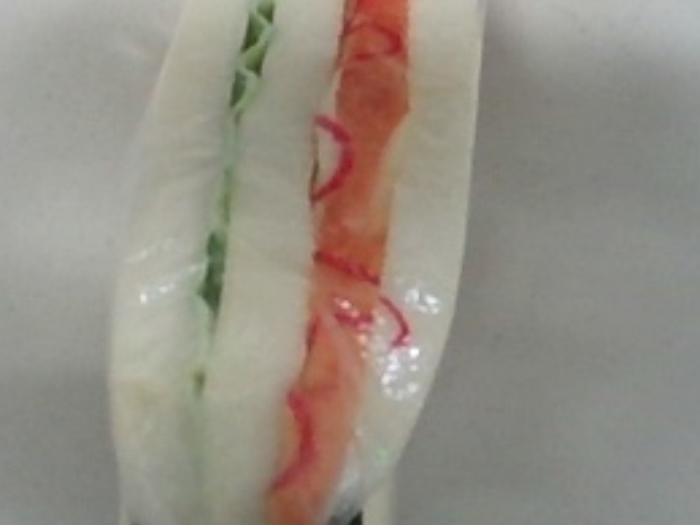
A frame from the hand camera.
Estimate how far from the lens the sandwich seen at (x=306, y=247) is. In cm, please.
About 13.9 centimeters from the camera.
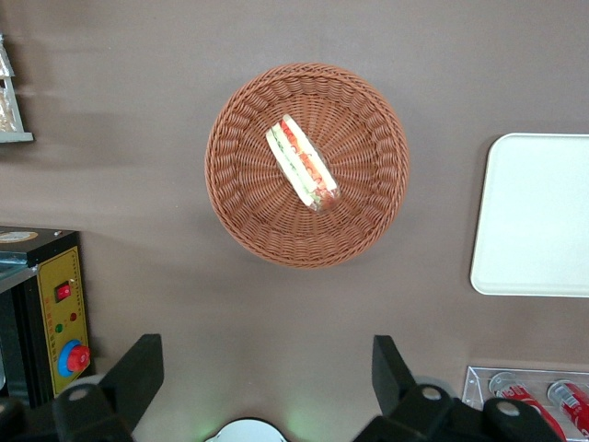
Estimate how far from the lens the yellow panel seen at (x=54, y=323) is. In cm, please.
About 55.1 centimeters from the camera.
